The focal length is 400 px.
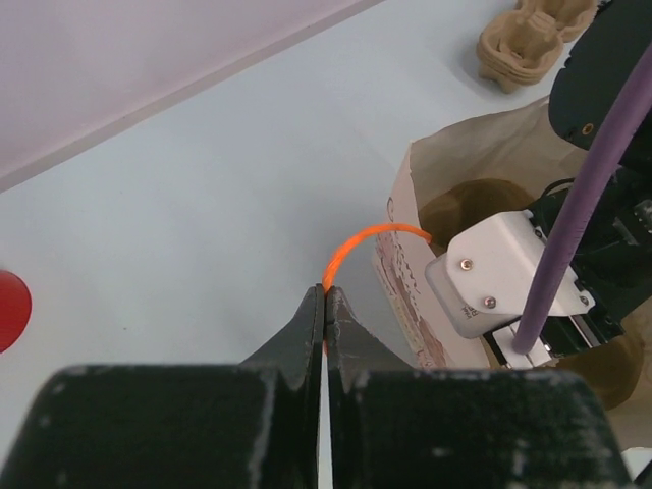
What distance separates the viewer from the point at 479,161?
1.022 ft

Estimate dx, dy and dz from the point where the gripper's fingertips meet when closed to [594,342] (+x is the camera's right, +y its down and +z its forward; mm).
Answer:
(130, 28, 42)

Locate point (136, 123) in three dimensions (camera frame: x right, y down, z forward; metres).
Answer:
(-0.266, -0.170, 0.543)

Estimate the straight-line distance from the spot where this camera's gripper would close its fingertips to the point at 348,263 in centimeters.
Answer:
33.9

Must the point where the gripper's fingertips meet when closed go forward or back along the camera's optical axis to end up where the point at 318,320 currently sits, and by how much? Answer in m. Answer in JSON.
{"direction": "back", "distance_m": 0.042}

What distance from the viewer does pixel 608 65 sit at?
0.13 metres

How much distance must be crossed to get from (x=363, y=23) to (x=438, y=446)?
704mm

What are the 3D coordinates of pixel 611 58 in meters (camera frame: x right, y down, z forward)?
(0.094, -0.063, 0.131)

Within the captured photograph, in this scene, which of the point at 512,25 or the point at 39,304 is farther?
the point at 512,25

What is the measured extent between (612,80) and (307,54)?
0.54 meters

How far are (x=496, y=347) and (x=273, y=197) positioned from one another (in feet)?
1.24

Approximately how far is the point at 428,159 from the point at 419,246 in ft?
0.26

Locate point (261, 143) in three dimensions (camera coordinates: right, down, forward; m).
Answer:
(-0.093, -0.142, 0.539)

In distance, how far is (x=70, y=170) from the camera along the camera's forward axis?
50.7 cm

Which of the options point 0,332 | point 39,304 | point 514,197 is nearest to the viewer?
point 514,197

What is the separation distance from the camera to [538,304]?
140 mm

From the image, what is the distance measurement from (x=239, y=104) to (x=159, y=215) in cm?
19.4

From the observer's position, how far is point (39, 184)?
19.58 inches

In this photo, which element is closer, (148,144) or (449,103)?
(148,144)

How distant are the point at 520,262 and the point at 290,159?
40.6 cm

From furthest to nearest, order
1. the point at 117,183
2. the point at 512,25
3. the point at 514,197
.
the point at 512,25 → the point at 117,183 → the point at 514,197

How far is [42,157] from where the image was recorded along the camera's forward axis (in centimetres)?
51.9

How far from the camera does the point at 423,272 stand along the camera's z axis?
25.6 centimetres

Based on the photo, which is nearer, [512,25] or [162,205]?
[162,205]

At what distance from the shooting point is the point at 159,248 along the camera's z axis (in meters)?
0.48

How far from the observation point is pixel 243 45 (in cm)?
58.6

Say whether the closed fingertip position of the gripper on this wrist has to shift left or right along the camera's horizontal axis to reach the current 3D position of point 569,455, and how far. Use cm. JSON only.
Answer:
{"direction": "right", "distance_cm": 2.0}
